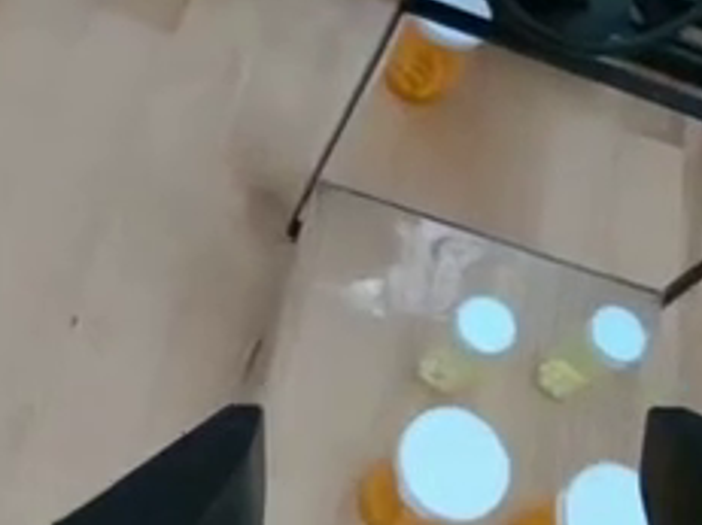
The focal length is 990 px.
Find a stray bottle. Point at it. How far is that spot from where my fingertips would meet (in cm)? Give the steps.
Where the fingertips would meet: at (447, 464), depth ≈ 10.9 cm
Stray bottle: at (439, 484), depth ≈ 37.4 cm
Ahead = object depth − fingertip depth = 37.4 − 10.9 = 26.5 cm
Right of the fingertips ≈ 2.3 cm
Down from the fingertips ≈ 5.3 cm
Distance = √(ahead² + right² + down²) = √(26.5² + 2.3² + 5.3²) = 27.1 cm
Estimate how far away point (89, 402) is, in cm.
46.2
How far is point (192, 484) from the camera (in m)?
0.088
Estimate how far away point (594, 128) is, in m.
0.633
